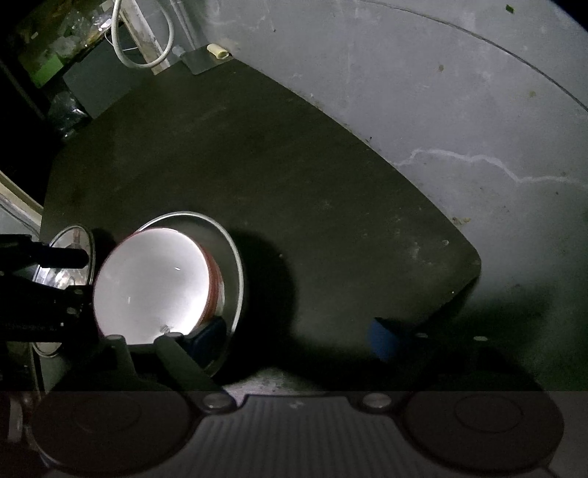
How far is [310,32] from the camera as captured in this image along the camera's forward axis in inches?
7.48

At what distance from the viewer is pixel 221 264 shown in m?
0.17

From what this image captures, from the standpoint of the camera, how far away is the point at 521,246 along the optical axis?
0.428ft

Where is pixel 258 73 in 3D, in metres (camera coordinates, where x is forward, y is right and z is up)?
(0.346, -0.058, 0.278)

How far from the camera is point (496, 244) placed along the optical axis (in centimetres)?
15.4

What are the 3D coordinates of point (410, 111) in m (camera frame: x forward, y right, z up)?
(0.163, 0.081, 0.102)

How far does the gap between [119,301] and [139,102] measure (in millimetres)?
480

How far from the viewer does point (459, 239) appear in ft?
0.61

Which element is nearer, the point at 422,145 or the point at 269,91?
the point at 422,145

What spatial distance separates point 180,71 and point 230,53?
12.0 centimetres

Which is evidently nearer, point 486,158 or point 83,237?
point 486,158

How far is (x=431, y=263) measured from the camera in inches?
7.20

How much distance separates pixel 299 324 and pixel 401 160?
158 mm

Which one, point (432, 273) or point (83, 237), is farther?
point (83, 237)

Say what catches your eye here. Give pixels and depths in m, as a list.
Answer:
- dark plate (235, 264): 0.162 m
- bowl (147, 286): 0.142 m

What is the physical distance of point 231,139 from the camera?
0.28 meters

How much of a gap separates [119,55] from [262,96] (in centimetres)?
53.1

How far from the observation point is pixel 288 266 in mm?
206
